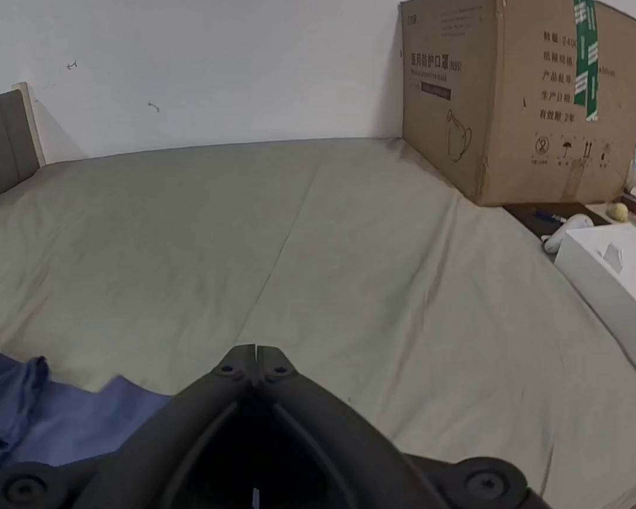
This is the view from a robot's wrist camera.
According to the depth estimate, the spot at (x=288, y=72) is 1043 mm from the camera.
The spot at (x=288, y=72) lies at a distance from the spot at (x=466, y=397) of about 1093 mm.
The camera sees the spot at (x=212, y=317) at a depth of 405 mm.
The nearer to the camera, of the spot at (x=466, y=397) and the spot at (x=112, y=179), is the spot at (x=466, y=397).
